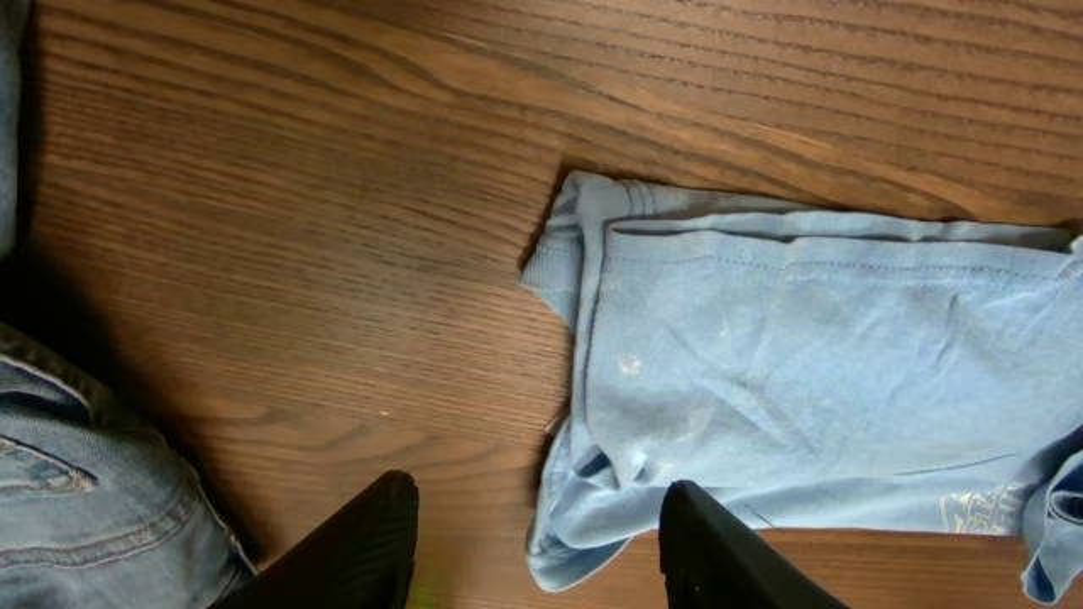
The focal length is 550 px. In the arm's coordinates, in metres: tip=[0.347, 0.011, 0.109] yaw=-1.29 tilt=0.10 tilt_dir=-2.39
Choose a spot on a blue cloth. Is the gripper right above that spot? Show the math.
Blue cloth: at (824, 371)
Spot straight below the gripper: (526, 229)
Offset right in the image ~ 0.128 m
Offset up in the image ~ -0.066 m
Image right, in the arm's axes = (cos(yaw), sin(yaw)) = (cos(-1.29), sin(-1.29)) = (0.277, -0.961)
Image up, in the arm's axes = (-sin(yaw), cos(yaw)) = (0.961, 0.277)
Move = offset right * image right + offset up * image up = 0.128 * (0.277, -0.961) + (-0.066) * (0.961, 0.277) = (-0.028, -0.141) m
New position = tip + move = (0.347, 0.011) + (-0.028, -0.141) = (0.319, -0.130) m
Distance to move = sqrt((-0.028)**2 + (-0.141)**2) = 0.144 m
Lined up (within 0.02 m)? 0.144 >= 0.02, so no
